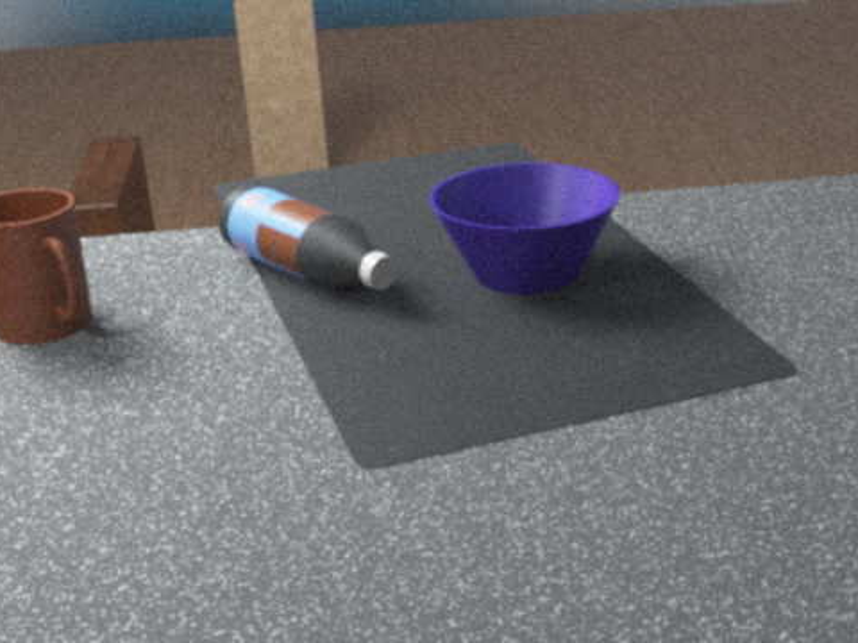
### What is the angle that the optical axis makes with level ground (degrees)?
25

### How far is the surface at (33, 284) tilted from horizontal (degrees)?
89

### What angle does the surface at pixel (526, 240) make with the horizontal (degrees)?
64

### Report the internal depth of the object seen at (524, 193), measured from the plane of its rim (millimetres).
69

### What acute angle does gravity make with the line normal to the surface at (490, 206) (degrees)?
64

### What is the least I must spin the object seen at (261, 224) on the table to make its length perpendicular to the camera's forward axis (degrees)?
49

